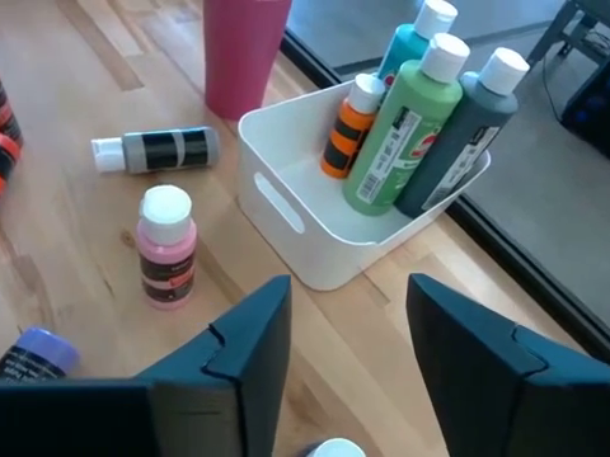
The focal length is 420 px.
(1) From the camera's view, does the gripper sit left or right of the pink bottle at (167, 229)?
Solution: right
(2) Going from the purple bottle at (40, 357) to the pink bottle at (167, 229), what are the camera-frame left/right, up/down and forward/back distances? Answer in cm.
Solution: right by 7.1 / up by 7.0 / back by 0.2
